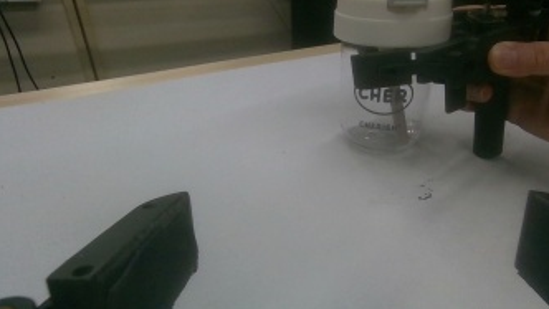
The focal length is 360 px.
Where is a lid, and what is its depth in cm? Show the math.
Position in the image: (389, 15)
Opposite edges: (334, 16), (450, 16)
Size in the image = 450 - 334 = 116 px
True size ≈ 7.8 cm
Depth = focal length · true size / size in the image = 360 · 7.8 / 116 = 24.2 cm
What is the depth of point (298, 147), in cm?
29.8
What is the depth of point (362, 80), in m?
0.243
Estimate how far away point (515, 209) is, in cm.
25.2
